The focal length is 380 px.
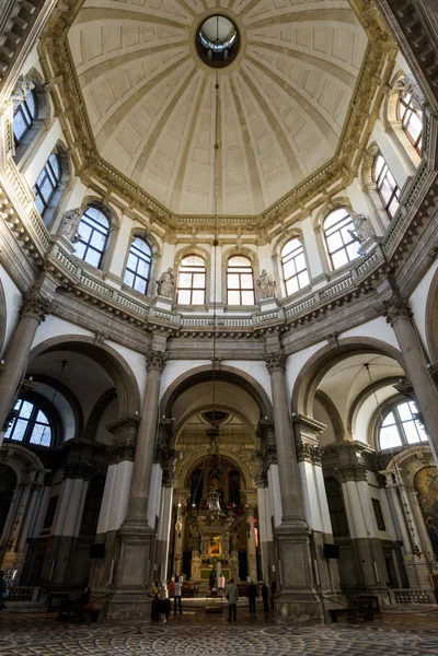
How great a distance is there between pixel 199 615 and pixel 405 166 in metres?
17.4

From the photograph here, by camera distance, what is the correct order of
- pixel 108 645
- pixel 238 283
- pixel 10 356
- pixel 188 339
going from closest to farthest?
pixel 108 645, pixel 10 356, pixel 188 339, pixel 238 283

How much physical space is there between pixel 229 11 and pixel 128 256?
13851 millimetres

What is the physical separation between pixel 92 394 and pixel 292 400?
964 cm

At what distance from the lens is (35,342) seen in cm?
1285

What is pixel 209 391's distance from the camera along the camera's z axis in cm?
1892

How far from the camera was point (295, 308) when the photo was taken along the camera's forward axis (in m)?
16.8

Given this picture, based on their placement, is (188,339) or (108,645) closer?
(108,645)

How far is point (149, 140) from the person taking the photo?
2122cm

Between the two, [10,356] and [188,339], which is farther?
[188,339]

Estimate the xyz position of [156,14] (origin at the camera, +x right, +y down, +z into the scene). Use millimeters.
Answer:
(-3123, -15563, 18812)

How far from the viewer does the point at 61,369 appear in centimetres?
1747

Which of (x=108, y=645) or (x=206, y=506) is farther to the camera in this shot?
(x=206, y=506)

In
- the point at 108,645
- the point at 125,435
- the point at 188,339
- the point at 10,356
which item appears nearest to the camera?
the point at 108,645

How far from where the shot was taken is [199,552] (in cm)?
2531

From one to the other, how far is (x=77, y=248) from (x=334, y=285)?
11151 mm

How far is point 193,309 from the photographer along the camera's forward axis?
1839cm

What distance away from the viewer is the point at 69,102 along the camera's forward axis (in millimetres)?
16047

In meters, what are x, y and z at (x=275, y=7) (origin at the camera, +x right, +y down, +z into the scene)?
(2.81, -16.00, 18.88)

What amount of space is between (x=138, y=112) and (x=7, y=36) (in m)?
14.2

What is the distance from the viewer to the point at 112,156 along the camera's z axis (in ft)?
65.6

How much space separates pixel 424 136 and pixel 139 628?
15.2m

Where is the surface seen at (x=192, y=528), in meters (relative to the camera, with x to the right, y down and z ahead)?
(-1.85, 13.83, 26.11)
